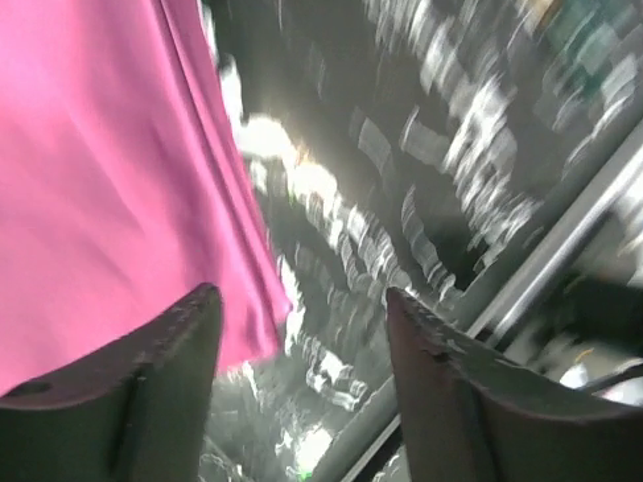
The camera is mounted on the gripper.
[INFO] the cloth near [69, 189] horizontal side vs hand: Left
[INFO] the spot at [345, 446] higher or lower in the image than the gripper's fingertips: Lower
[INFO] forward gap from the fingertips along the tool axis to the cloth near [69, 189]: 0.075 meters
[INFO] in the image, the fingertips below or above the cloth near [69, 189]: Below
